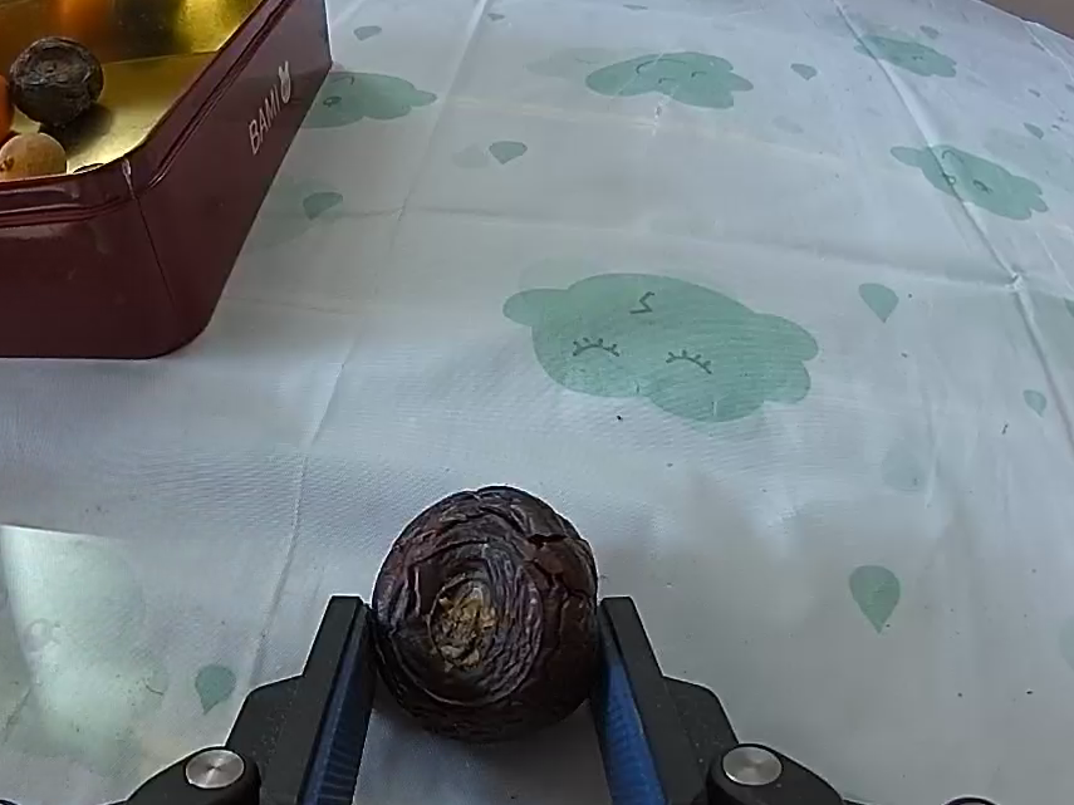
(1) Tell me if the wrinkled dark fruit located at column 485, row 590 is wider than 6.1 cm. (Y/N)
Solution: N
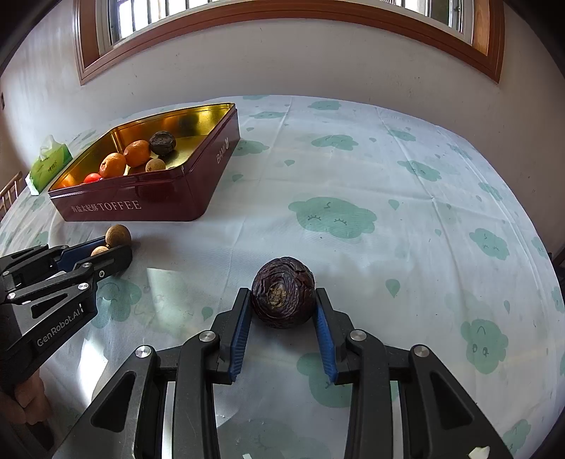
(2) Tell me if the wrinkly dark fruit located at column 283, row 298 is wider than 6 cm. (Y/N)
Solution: N
